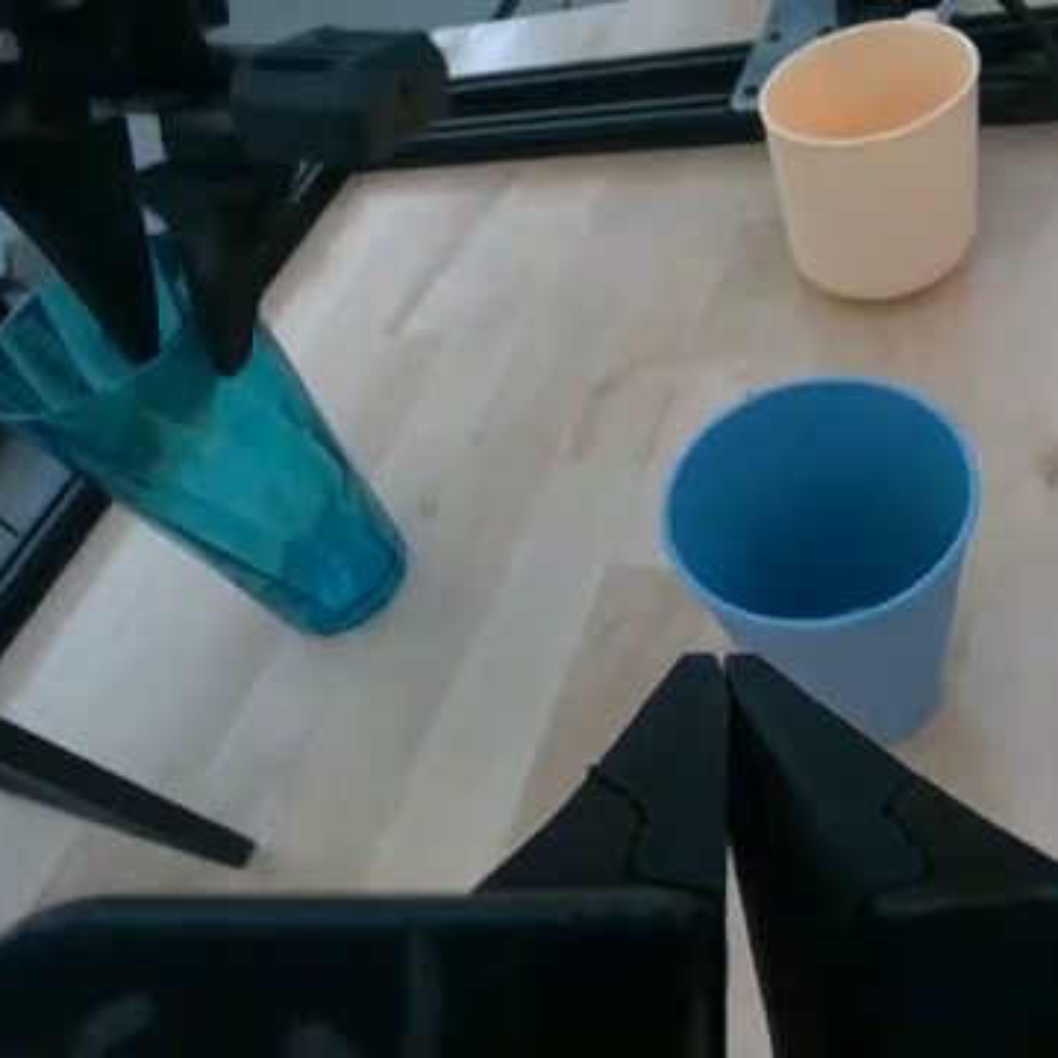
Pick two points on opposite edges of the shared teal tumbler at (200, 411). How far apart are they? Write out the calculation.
True span ≈ 16.5 cm
Opposite edges: (36, 297), (405, 554)
Apparent span = sqrt((405 - 36)^2 + (554 - 297)^2) = 450 px
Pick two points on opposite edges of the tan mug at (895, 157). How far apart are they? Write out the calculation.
True span ≈ 7.8 cm
Opposite edges: (778, 182), (976, 140)
Apparent span = sqrt((976 - 778)^2 + (182 - 140)^2) = 202 px
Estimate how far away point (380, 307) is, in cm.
54.7
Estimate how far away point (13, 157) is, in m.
0.25
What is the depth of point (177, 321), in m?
0.31
